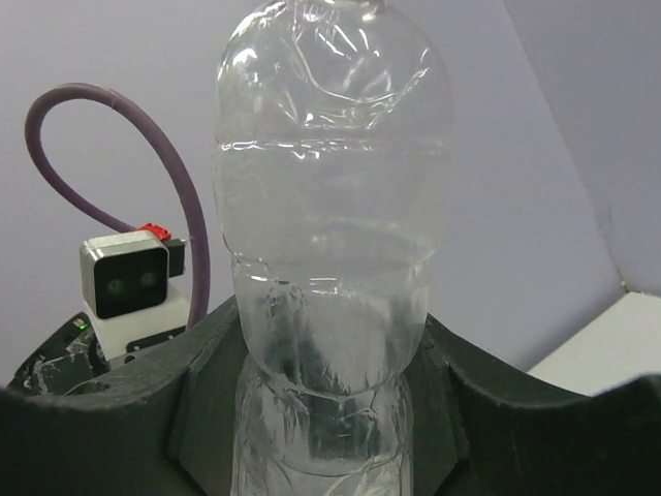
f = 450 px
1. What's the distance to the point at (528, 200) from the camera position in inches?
~29.8 inches
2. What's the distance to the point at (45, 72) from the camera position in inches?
~21.3 inches
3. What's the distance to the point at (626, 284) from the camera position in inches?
~32.7 inches
